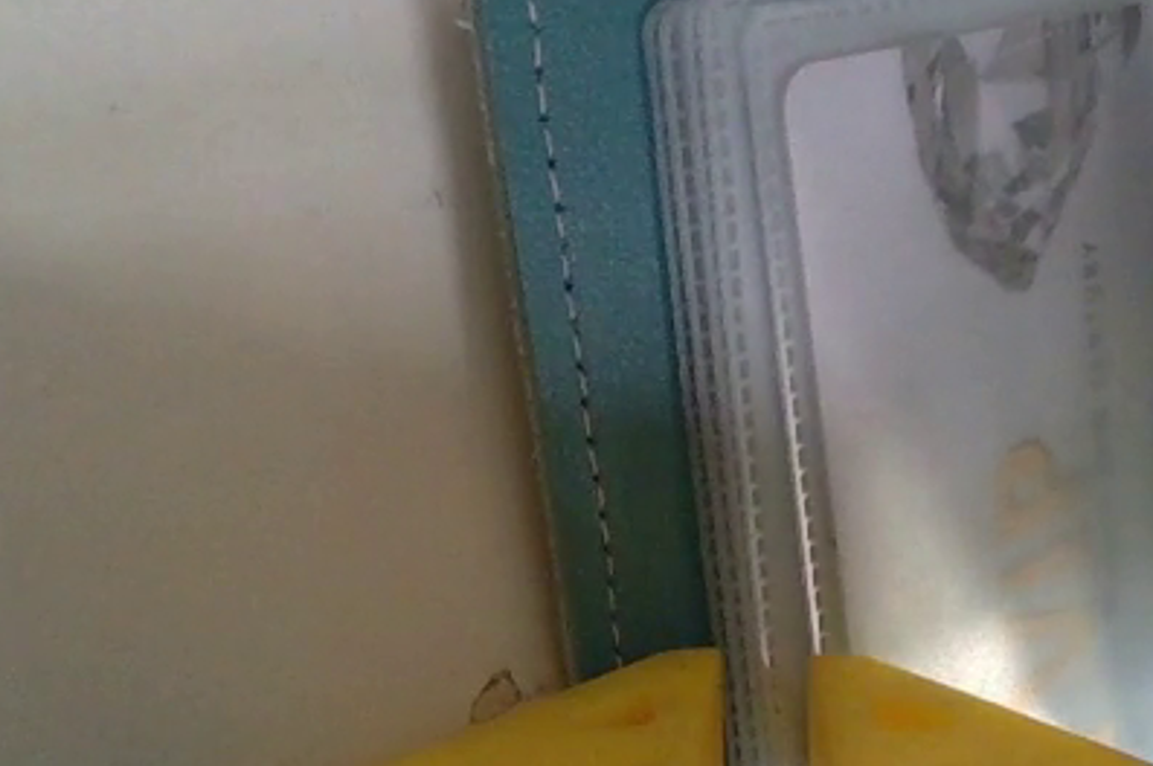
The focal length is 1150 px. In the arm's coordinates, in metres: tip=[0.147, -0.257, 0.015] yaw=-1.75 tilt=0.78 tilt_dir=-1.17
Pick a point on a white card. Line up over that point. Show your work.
White card: pixel (983, 430)
Going straight down, the gripper lands at: (761, 709)
Offset right in the image ≈ 0.020 m
Offset up in the image ≈ 0.021 m
Image right, in the arm's axes = (cos(yaw), sin(yaw)) = (cos(-1.75), sin(-1.75)) = (-0.178, -0.984)
Image up, in the arm's axes = (-sin(yaw), cos(yaw)) = (0.984, -0.178)
Move = offset right × image right + offset up × image up = 0.020 × (-0.178, -0.984) + 0.021 × (0.984, -0.178) = (0.017, -0.023) m
New position = tip + move = (0.147, -0.257) + (0.017, -0.023) = (0.164, -0.280) m
Distance to move = √(0.017² + (-0.023)²) = 0.029 m
Lined up already (within 0.02 m)? 0.029 ≥ 0.02, so no
